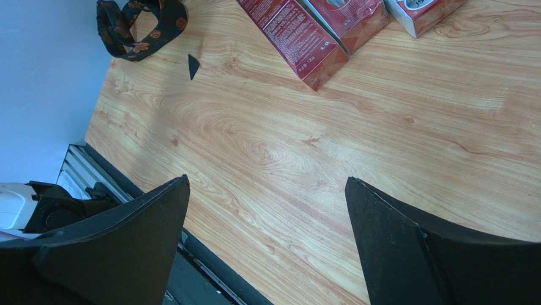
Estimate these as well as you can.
Q1. Is pixel (354, 248) nearer to the camera than pixel (220, 18), or the other way round? Return JSON.
A1. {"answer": "pixel (354, 248)"}

Q2. Is it pixel (244, 146) or pixel (397, 190) that's farther from the camera? Return JSON.
A2. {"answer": "pixel (244, 146)"}

Q3. Checking: how far is pixel (535, 161) from my camera right now, in centimetres? Return JSON.
A3. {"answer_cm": 22.5}

Q4. Please tell me the depth of pixel (335, 249) as seen from the camera. (Unit: centimetres) Return JSON.
A4. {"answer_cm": 30.4}

Q5. Judge whether pixel (478, 107) lies more than 41 cm away from the camera. Return JSON.
A5. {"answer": false}

Q6. what's the real distance pixel (354, 248) to pixel (397, 190)
(Unit: centimetres) Return JSON.
A6. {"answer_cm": 7.6}

Q7. Measure how far pixel (535, 161) and pixel (478, 107) are from each other. (Unit: centimetres) Return JSON.
A7. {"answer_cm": 6.2}

